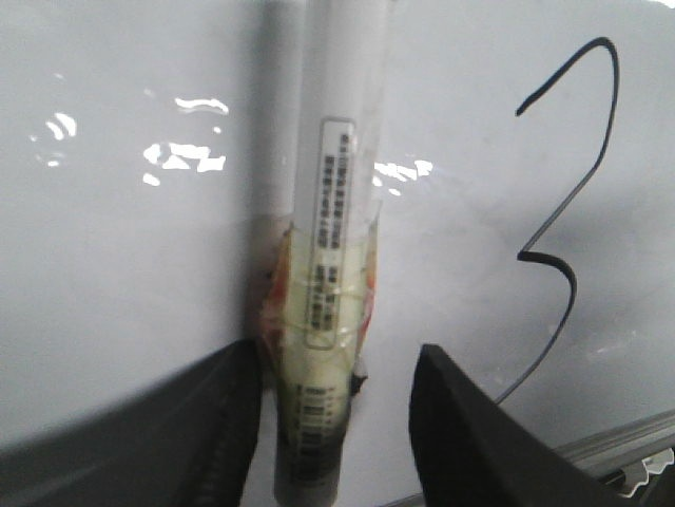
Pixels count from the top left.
<question>quick check: the spot at pixel (448,458) or the spot at pixel (374,190) closer to cam? Answer in JSON.</question>
<answer>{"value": "spot at pixel (448,458)"}</answer>
<question>Find the depth of the spot at pixel (121,108). Give it in meters. Answer in JSON.</question>
<answer>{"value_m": 0.09}</answer>
<question>how far is the spot at pixel (374,190) from the spot at pixel (196,330) in real life
Give it in meters. Answer in JSON.</question>
<answer>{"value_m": 0.05}</answer>
<question>Distance of the spot at pixel (89,263) from the lens? Give it in meters. Answer in JSON.</question>
<answer>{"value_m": 0.09}</answer>
<question>Estimate, in the real 3D scene, the distance from the spot at pixel (448,458) to the spot at pixel (486,290). Give it in meters. Answer in JSON.</question>
<answer>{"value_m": 0.08}</answer>
<question>From where this photo was taken, how far away is the spot at pixel (484,195)? Give it in meters. Answer in JSON.</question>
<answer>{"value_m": 0.14}</answer>
<question>How far away from the viewer does the spot at pixel (196,330) sit? Give it in meters. Answer in JSON.</question>
<answer>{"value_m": 0.11}</answer>
<question>What's the distance from my viewpoint to the spot at pixel (486,290)? Give it in meters. Answer in JSON.</question>
<answer>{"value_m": 0.16}</answer>
